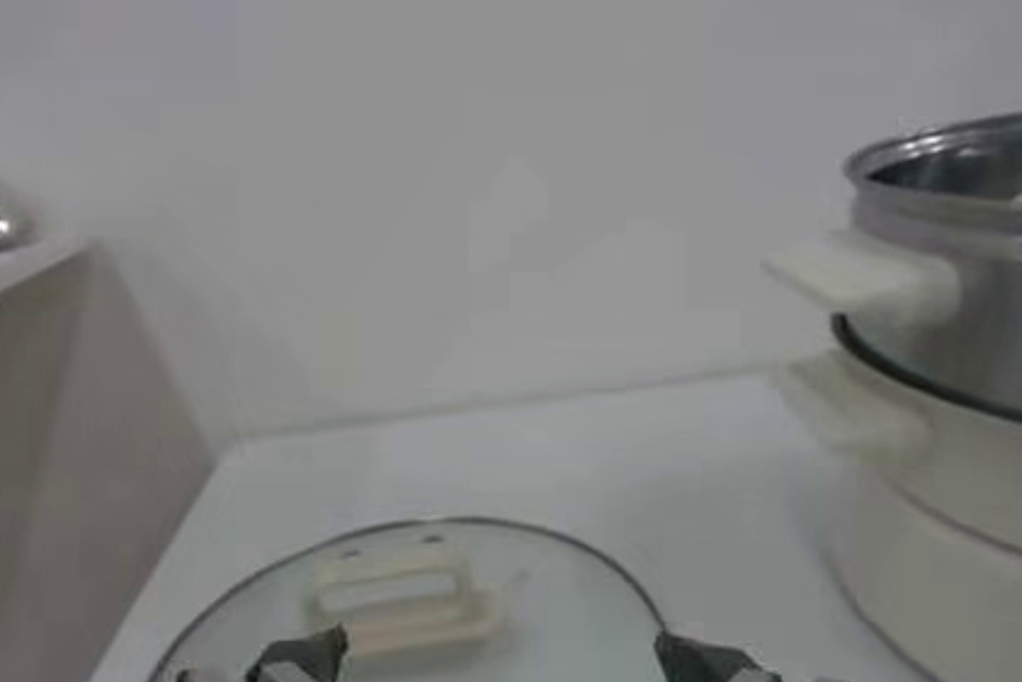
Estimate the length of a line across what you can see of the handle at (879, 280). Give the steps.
Real span ≈ 7.8 cm
Edges: (774, 254), (958, 300)
Span in the image = √((958 - 774)² + (300 - 254)²) = 190 px
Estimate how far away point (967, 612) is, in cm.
33.0
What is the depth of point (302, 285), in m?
0.672
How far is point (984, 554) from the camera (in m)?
0.315
